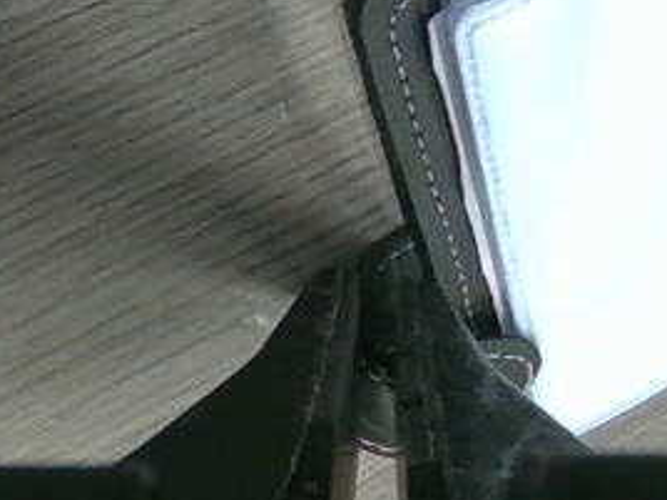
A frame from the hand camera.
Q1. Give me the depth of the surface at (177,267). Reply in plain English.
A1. It's 14.0 cm away.

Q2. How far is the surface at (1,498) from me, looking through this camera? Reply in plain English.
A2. The camera is 3.5 cm from the surface at (1,498).

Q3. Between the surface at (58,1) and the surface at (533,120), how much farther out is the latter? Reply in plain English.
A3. Close to 2.8 cm.

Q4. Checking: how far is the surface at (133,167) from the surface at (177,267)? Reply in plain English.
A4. About 1.8 cm.

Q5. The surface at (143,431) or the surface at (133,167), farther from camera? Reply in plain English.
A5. My answer is the surface at (143,431).

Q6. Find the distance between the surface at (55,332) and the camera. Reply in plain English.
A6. 13.8 cm from the camera.

